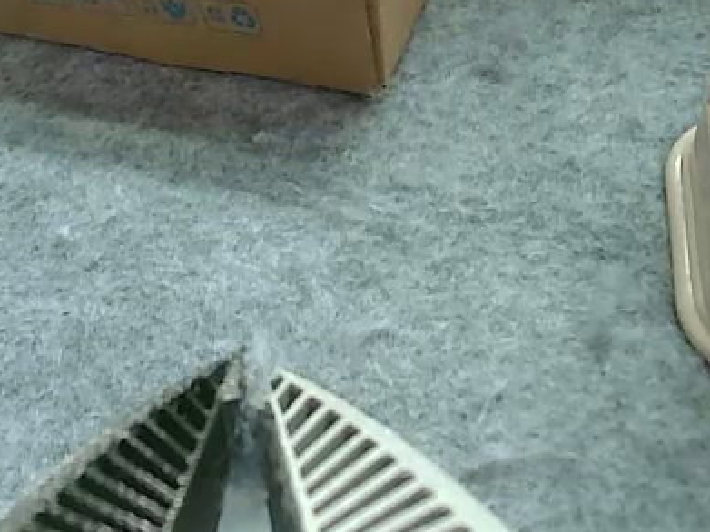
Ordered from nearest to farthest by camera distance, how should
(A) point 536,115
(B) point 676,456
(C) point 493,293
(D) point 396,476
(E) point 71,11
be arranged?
(D) point 396,476 → (B) point 676,456 → (C) point 493,293 → (A) point 536,115 → (E) point 71,11

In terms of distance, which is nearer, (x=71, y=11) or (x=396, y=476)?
(x=396, y=476)

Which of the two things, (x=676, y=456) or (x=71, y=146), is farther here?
(x=71, y=146)

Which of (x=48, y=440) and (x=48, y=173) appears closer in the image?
(x=48, y=440)

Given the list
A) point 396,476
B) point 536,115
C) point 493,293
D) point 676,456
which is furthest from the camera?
point 536,115

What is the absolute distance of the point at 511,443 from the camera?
18.2 cm

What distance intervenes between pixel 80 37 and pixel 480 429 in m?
0.178

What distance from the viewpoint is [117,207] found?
23.0cm

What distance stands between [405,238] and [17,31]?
0.159m

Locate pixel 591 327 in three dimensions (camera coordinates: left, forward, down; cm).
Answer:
(-5.4, 19.4, 1.4)

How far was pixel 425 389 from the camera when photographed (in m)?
0.191

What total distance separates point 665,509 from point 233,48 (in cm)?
16.3

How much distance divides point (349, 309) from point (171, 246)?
0.054 meters

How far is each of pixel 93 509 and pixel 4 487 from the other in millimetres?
113

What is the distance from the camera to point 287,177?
22.8cm

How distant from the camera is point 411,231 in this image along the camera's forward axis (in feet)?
0.701

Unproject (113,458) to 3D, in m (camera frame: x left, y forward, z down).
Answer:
(0.031, 0.102, 0.024)

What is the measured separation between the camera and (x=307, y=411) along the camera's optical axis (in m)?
0.122

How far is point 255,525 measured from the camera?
0.566ft

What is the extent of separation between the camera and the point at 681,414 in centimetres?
18.2

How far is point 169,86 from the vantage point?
253 mm

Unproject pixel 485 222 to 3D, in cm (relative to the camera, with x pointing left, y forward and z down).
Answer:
(-3.3, 21.2, -1.1)

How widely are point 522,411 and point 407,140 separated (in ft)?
0.271
